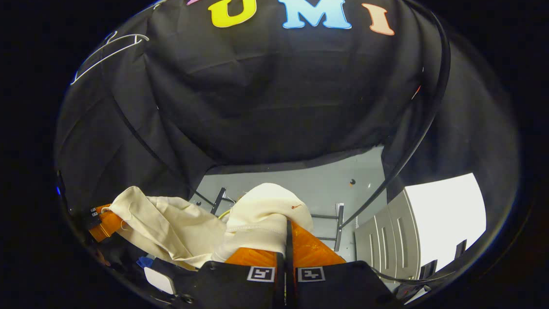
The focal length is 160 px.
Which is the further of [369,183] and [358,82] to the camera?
[369,183]

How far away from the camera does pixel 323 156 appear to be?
1203 mm

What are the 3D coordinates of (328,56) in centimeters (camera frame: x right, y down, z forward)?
(26.6, -57.7, 62.0)

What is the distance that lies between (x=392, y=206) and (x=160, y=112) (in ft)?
4.068

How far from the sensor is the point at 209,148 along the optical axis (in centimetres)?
99.0

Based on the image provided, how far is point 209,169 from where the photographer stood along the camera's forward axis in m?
1.112

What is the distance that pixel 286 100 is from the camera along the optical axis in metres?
0.837

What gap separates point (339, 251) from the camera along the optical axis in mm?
674

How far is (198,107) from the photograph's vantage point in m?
0.794

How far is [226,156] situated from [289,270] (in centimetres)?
106.9

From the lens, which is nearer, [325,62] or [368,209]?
[325,62]

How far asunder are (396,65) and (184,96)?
1.235 meters

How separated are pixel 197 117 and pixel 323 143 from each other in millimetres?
873

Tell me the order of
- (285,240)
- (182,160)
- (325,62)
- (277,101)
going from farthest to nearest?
(182,160) → (277,101) → (325,62) → (285,240)

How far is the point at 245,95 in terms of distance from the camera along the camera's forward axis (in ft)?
2.638

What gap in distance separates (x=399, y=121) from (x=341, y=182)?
0.693 meters

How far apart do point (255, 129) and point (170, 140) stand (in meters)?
0.573

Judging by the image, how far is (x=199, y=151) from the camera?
0.985 m

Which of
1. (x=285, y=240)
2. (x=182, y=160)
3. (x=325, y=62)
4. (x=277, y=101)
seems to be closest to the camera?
(x=285, y=240)

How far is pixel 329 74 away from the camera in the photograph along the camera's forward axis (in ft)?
2.303

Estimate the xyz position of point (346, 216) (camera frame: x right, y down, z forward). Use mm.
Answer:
(466, 458, 867)

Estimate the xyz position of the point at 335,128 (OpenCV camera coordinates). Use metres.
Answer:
(0.414, -0.204, 0.987)
